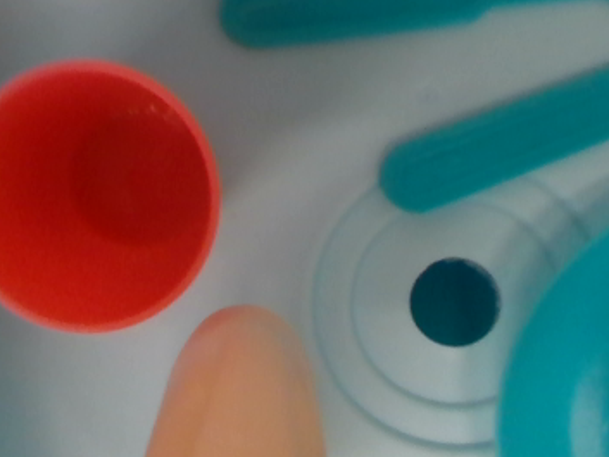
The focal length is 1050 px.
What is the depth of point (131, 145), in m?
0.209
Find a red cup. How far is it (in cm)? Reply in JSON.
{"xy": [81, 180], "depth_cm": 21.0}
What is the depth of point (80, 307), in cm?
16.6
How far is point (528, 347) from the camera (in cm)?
20.2
